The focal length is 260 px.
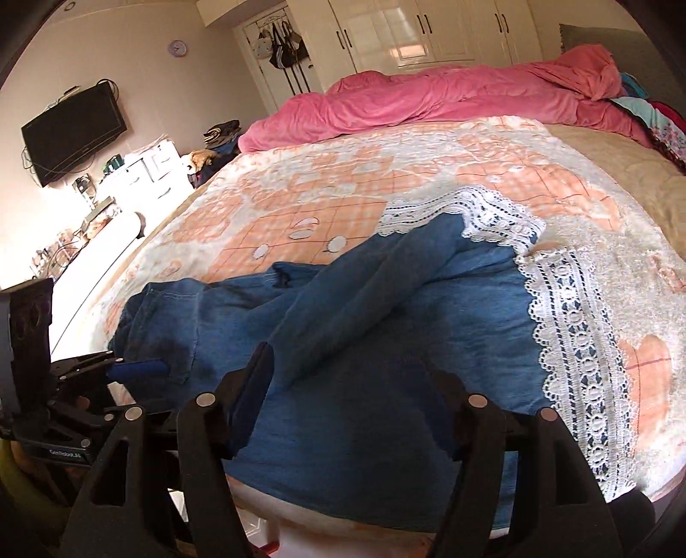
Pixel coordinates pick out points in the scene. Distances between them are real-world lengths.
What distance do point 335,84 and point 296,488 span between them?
5.883ft

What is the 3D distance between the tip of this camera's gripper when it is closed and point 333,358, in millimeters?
53

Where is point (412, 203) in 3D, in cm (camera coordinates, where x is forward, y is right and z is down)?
(29.6, 8.5, -9.4)

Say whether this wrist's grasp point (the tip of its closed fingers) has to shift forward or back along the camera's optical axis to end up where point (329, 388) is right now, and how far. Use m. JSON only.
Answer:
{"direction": "forward", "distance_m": 0.036}

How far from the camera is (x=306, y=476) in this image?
0.432 feet

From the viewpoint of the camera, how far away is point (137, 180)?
116.2 cm

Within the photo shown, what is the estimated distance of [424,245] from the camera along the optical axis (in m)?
0.206

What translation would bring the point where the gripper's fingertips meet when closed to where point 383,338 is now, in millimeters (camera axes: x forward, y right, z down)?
(50, 29, 3)

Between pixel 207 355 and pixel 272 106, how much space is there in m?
3.712

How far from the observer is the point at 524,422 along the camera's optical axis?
63 millimetres

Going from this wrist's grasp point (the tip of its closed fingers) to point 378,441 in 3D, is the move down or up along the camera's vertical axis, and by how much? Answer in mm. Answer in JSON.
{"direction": "down", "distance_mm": 57}

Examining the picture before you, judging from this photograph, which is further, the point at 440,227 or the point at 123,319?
the point at 123,319

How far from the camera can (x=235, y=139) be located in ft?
6.723

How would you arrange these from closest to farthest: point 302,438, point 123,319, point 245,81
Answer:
1. point 302,438
2. point 123,319
3. point 245,81

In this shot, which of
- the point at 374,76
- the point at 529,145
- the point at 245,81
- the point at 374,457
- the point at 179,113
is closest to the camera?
the point at 374,457

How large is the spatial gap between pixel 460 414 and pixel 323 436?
107mm

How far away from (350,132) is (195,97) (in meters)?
2.193

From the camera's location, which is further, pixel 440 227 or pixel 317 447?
pixel 440 227

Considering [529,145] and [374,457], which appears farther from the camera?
[529,145]

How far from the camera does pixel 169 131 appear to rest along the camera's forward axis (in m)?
1.585

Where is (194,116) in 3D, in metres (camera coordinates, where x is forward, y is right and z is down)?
(1.823, -1.367, -1.547)

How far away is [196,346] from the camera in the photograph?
0.752 ft

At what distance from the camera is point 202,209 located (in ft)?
2.007

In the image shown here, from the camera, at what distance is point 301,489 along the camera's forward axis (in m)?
0.128

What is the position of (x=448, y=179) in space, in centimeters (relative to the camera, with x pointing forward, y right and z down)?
(34.3, 15.8, -15.2)

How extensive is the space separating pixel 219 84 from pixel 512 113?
2918 mm

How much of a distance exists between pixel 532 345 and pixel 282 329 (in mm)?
182
